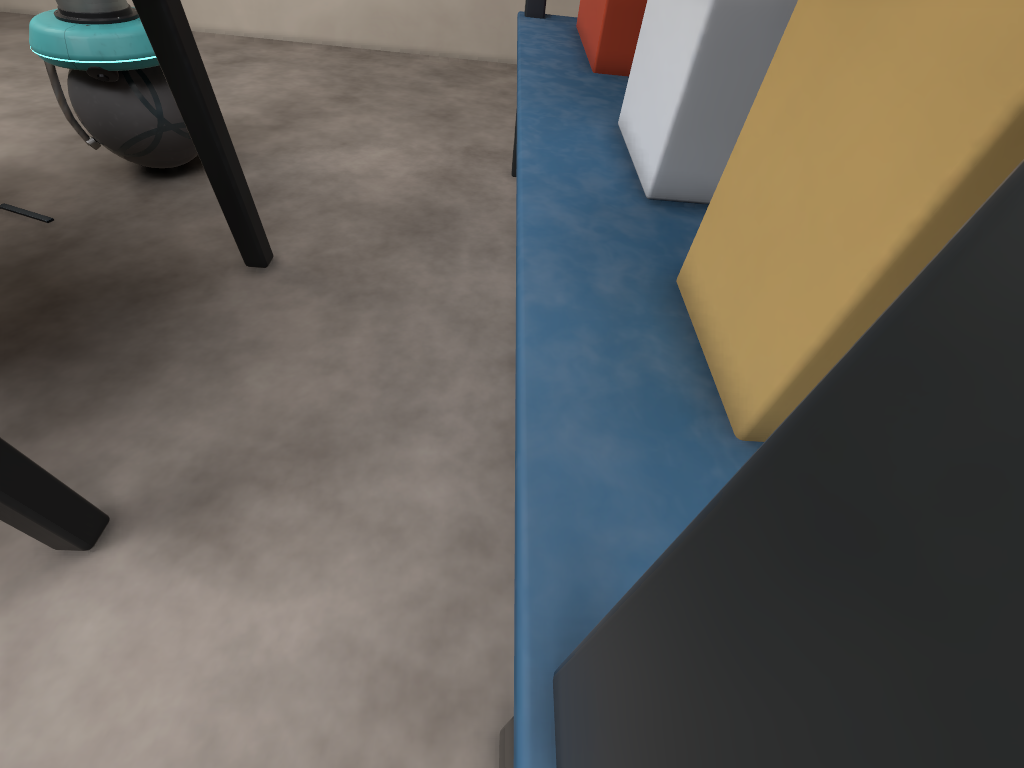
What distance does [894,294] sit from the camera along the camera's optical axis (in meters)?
0.254

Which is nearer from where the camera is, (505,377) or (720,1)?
(720,1)

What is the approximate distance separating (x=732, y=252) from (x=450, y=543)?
0.617 meters

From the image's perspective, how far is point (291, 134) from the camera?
176.7cm

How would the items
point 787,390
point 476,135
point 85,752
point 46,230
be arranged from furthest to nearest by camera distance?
point 476,135 > point 46,230 > point 85,752 > point 787,390

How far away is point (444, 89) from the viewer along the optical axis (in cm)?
225.4

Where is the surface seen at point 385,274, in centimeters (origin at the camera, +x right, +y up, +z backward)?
(-34.9, 30.2, -123.8)

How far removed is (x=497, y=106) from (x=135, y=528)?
7.180 ft

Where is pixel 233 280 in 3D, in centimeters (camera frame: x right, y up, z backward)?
(-72.4, 26.9, -116.8)

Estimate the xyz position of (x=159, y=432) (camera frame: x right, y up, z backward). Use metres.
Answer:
(-0.676, -0.093, -0.861)

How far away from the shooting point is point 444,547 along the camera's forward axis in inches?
30.07

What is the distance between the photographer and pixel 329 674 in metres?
0.634

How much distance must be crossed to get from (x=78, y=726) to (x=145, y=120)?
4.916 ft

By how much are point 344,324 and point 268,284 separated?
26.3cm

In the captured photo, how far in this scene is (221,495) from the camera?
79.0 cm

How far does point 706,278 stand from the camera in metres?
0.436

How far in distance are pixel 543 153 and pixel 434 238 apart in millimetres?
734

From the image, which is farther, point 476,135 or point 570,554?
point 476,135

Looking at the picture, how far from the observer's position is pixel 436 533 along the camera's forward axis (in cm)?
77.8

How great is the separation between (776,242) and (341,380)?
86.9cm

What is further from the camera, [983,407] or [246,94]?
[246,94]

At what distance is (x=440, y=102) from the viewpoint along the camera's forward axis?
2131mm

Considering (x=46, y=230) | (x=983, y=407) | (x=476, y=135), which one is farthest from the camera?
(x=476, y=135)
